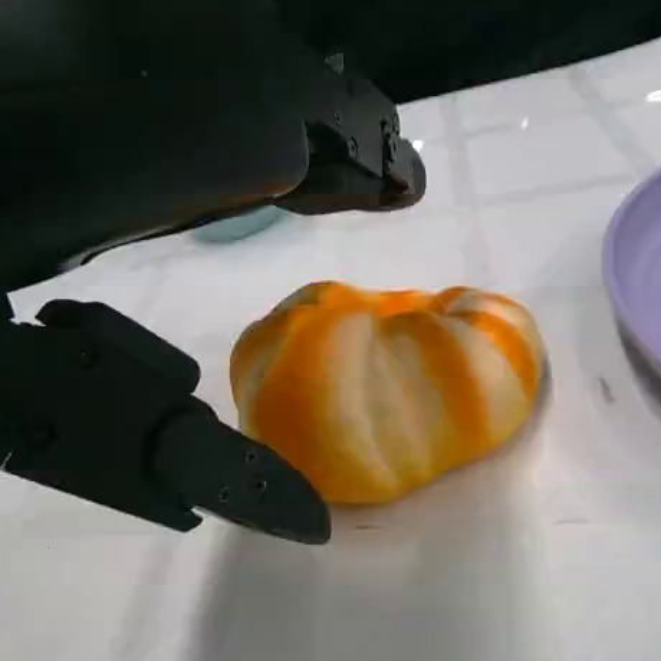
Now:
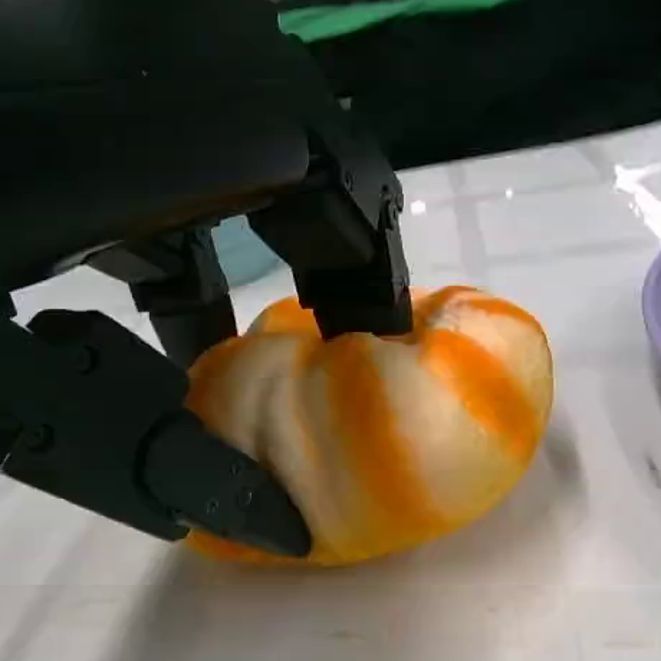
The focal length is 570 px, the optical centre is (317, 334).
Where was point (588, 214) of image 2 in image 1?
[572, 151]
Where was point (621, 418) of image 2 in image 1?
[585, 347]
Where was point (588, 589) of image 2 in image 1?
[549, 480]
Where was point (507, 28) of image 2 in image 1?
out of view
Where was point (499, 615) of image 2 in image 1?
[483, 502]
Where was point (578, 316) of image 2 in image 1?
[556, 256]
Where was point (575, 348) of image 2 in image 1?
[552, 285]
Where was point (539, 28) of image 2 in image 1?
out of view
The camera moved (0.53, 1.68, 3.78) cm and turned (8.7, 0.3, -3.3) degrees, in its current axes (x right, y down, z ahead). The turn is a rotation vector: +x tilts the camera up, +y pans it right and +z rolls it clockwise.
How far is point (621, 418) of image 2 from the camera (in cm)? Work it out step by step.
In image 1: (585, 347)
Lens distortion: small
Without the rotation = (585, 347) rotated by (-8.7, -0.3, 3.3) degrees = (582, 450)
Parallax in x = 582 − 621 = -39 px
Pixels from centre = 582 − 317 = 265 px
Depth = (focal length × move right − pixels from centre × move ahead) ÷ parallax = (570 × 0.53 − 265 × 3.78) ÷ (-39) = (302.1 − 1001.7) ÷ (-39) = -699.6 ÷ (-39) = 17.9 cm
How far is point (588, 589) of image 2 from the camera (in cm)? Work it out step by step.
In image 1: (549, 480)
Lens distortion: small
Without the rotation = (549, 480) rotated by (-8.7, -0.3, 3.3) degrees = (546, 590)
Parallax in x = 546 − 588 = -42 px
Pixels from centre = 546 − 317 = 229 px
Depth = (focal length × move right − pixels from centre × move ahead) ÷ parallax = (570 × 0.53 − 229 × 3.78) ÷ (-42) = (302.1 − 865.62) ÷ (-42) = -563.52 ÷ (-42) = 13.4 cm
